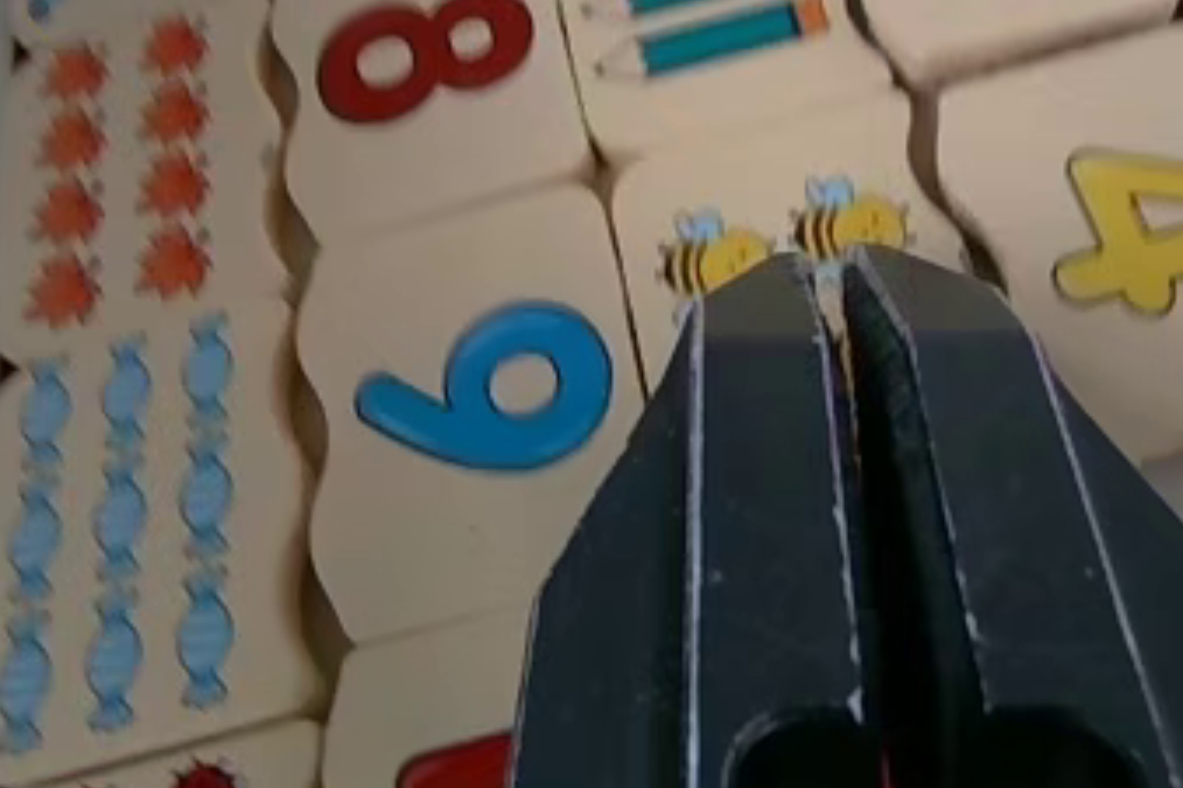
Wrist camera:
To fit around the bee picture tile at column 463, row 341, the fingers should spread 2.6 cm.
